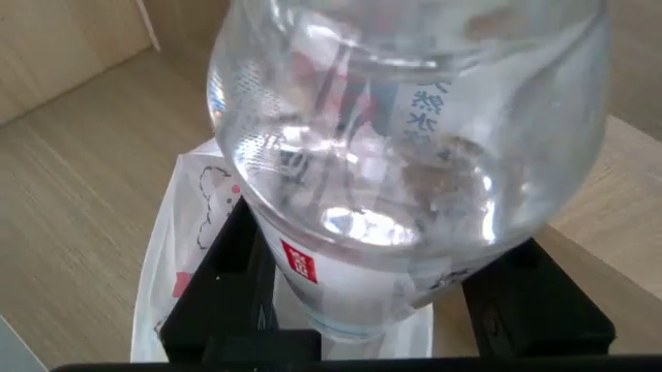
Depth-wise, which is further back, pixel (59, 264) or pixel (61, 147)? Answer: pixel (61, 147)
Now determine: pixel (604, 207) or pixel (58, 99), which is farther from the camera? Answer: pixel (58, 99)
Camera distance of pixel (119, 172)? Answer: approximately 37.9 cm
